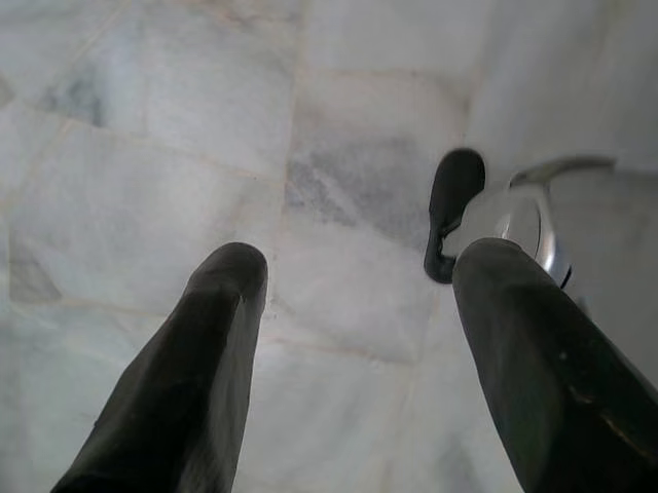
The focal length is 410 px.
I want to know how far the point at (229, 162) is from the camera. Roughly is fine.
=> 63 centimeters
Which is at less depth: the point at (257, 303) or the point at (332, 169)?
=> the point at (257, 303)
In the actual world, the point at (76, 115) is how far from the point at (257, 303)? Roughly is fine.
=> 69 centimeters
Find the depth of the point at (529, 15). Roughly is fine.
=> 53 centimeters
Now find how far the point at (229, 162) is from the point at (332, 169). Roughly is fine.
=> 16 centimeters
